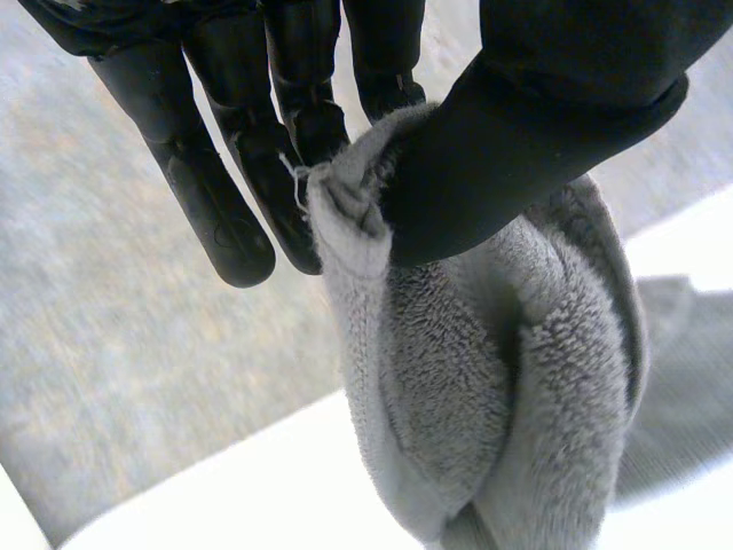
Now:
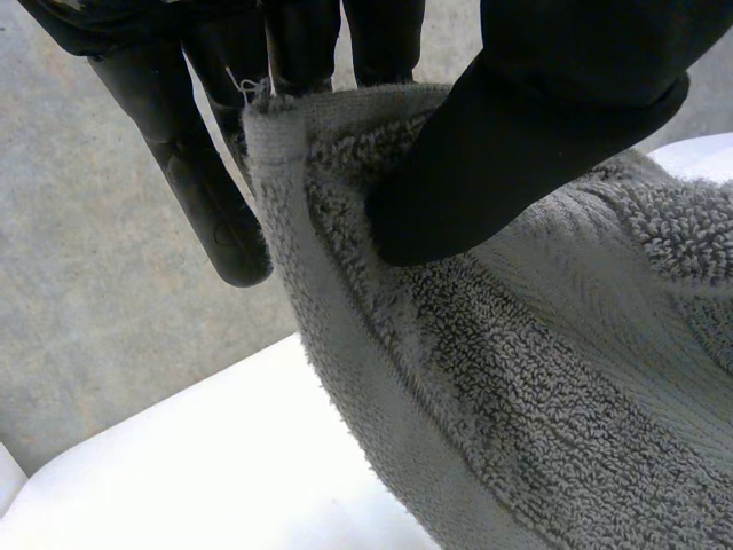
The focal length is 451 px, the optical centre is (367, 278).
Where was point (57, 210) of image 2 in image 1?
[102, 249]
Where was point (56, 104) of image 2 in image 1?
[107, 138]
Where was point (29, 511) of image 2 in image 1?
out of view
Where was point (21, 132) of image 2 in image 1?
[70, 167]
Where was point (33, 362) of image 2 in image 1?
[68, 416]
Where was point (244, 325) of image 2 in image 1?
[296, 377]
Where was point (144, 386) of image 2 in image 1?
[186, 445]
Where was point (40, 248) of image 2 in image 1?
[82, 290]
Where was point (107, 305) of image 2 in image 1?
[149, 353]
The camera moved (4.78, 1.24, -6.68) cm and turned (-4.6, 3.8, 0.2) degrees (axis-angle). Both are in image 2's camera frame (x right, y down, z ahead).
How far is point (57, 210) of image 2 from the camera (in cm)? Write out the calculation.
Same point in image 1: (102, 249)
Lens distortion: small
Without the rotation = (102, 249) rotated by (4.6, -3.8, -0.2) degrees = (57, 211)
Parallax in y = 211 - 210 = 1 px, too small to triangulate
Estimated depth ≈ 54.9 cm
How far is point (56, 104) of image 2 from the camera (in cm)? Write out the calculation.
Same point in image 1: (107, 138)
Lens distortion: small
Without the rotation = (107, 138) rotated by (4.6, -3.8, -0.2) degrees = (56, 91)
Parallax in y = 91 - 104 = -13 px
Pixels from centre = 91 - 278 = -187 px
Depth = (focal length · move down - pixels from centre · move ahead) / parallax = (451 · 1.24 - (-187) · (-6.68)) / (-13) = (559.24 - 1249.16) / (-13) = -689.92 / (-13) = 53.1 cm
